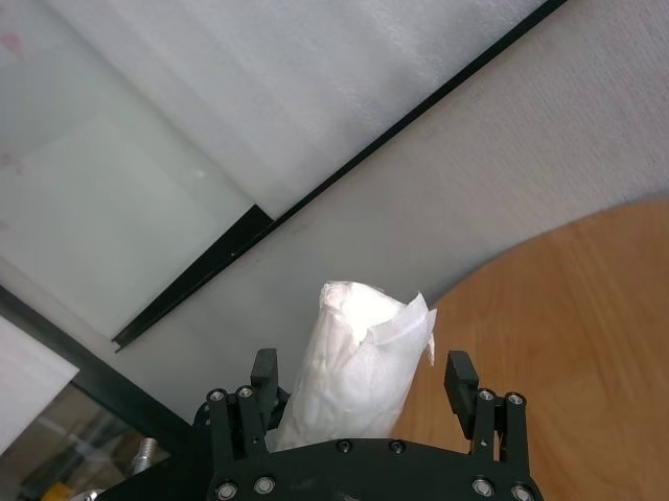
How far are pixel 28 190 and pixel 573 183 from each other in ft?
4.295

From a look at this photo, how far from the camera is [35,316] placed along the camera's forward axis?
201.5cm

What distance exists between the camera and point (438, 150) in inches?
21.57

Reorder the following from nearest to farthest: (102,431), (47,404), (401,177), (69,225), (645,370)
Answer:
(645,370) < (401,177) < (69,225) < (47,404) < (102,431)

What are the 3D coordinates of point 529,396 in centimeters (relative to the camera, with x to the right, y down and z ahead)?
(18.9, 13.9, 39.7)

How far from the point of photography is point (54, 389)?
6.685 feet

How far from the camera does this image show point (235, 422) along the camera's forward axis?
137 millimetres

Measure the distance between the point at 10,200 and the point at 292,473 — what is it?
149.9cm

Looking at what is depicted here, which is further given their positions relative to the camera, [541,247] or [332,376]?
[541,247]

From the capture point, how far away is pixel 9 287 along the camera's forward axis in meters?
1.911

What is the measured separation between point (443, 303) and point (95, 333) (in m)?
1.731

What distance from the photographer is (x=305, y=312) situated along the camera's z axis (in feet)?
3.116

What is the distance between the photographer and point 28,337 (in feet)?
6.515

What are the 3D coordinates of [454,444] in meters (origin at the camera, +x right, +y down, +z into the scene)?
(0.124, 0.198, 0.423)

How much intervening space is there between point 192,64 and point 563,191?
0.528 meters

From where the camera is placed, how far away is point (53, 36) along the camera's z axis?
0.696m

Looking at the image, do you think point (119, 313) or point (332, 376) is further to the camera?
point (119, 313)

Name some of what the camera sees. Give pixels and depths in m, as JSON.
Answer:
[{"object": "sandbag", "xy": [355, 365], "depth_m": 0.147}]
